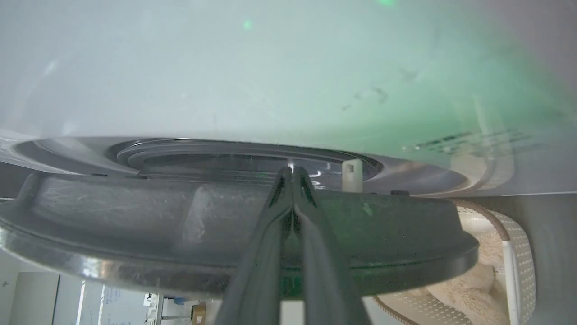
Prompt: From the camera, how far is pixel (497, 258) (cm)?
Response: about 38 cm

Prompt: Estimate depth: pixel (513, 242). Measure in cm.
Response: about 30 cm

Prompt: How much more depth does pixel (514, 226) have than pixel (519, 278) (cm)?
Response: about 6 cm

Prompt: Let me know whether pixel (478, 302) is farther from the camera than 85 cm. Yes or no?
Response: no

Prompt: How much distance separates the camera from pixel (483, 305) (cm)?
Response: about 36 cm

